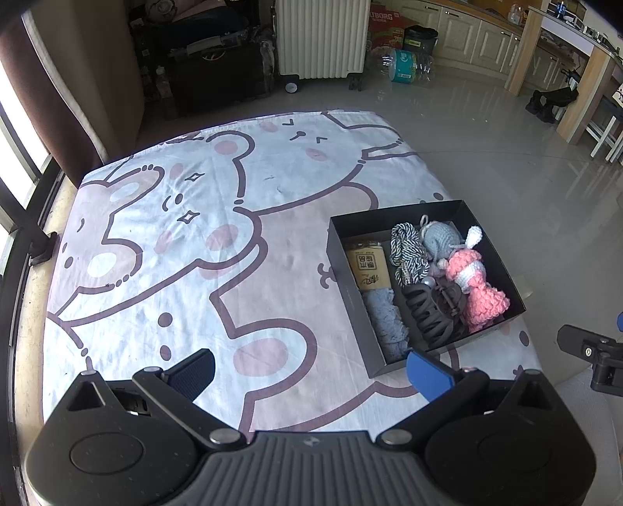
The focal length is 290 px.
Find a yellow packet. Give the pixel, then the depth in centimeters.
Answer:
[368, 266], 33.5 centimeters

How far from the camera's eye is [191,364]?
0.359 ft

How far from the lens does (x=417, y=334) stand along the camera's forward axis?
0.323m

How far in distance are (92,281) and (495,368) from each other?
58.4 centimetres

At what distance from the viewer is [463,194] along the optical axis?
695mm

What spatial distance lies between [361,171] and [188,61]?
0.797m

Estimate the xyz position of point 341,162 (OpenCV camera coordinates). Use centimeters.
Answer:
(5.4, -21.0, 47.2)

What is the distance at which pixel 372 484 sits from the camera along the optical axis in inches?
1.80

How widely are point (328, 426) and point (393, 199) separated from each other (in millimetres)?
337

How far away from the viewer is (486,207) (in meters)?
0.677

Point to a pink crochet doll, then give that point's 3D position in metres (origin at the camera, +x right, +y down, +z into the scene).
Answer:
(476,284), at (0.194, 0.001, 0.300)

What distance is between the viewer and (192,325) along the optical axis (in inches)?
12.80

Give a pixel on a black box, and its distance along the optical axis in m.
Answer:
(351, 288), 0.297 m

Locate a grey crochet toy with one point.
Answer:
(442, 238)

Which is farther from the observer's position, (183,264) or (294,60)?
(294,60)

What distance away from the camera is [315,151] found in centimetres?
48.6

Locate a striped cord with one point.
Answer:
[407,249]

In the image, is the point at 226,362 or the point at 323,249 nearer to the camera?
the point at 226,362

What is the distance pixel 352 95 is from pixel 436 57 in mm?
962

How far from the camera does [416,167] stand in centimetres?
47.7

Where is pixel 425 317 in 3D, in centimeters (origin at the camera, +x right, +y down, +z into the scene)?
(13.0, 3.8, 30.7)

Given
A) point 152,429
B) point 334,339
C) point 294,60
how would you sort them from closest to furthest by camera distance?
point 152,429
point 334,339
point 294,60

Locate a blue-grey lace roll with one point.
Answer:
(386, 321)
